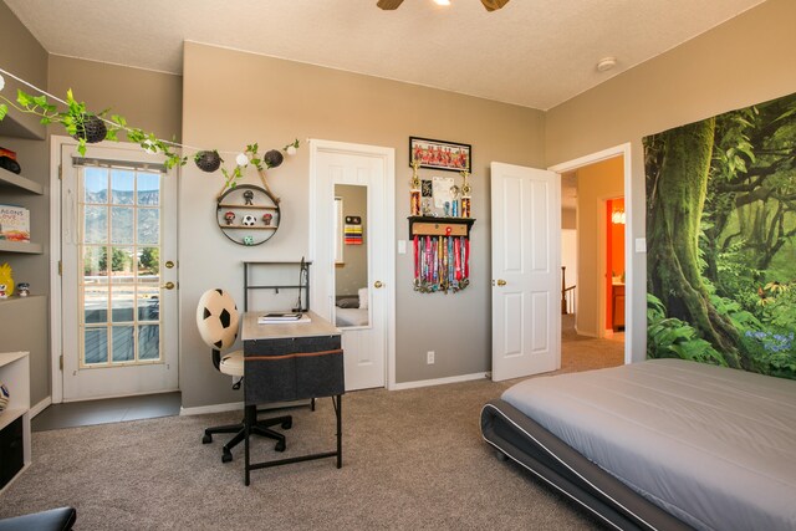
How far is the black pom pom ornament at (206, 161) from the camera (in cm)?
275.0
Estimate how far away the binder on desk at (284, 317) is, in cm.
260.2
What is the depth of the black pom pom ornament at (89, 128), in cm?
205.5
